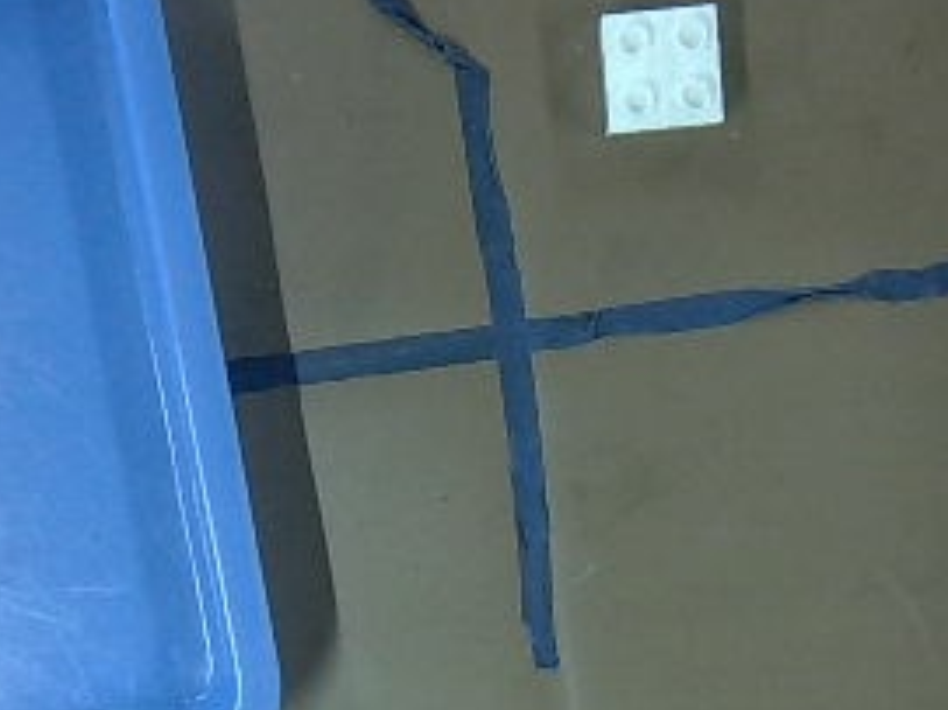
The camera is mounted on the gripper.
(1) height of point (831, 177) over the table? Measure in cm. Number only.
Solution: 0.0
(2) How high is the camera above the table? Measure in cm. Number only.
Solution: 48.2
